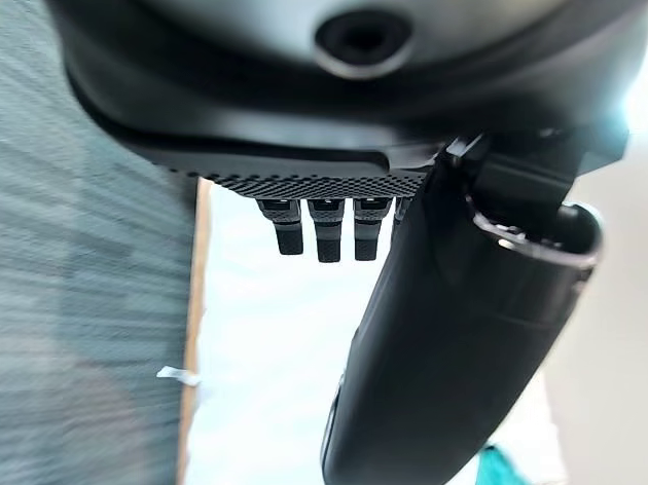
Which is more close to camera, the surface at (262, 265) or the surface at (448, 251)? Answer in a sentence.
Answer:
In the comparison between the surface at (262, 265) and the surface at (448, 251), the closer to the camera is the surface at (448, 251).
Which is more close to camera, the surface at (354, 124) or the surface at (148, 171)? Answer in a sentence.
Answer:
In the comparison between the surface at (354, 124) and the surface at (148, 171), the closer to the camera is the surface at (354, 124).
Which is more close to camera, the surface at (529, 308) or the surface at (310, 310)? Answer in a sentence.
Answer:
In the comparison between the surface at (529, 308) and the surface at (310, 310), the closer to the camera is the surface at (529, 308).
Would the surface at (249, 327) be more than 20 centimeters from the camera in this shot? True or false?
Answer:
True.
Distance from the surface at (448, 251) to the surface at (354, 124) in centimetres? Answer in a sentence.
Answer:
Between the surface at (354, 124) and the surface at (448, 251), the distance is 3.4 centimeters.
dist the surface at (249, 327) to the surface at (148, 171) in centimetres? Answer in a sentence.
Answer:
A straight line from the surface at (249, 327) to the surface at (148, 171) would be 60.2 centimeters long.
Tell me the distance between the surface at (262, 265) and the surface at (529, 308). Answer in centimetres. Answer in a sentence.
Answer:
In the real scene, the surface at (262, 265) and the surface at (529, 308) are separated by 37.0 centimeters, point to point.
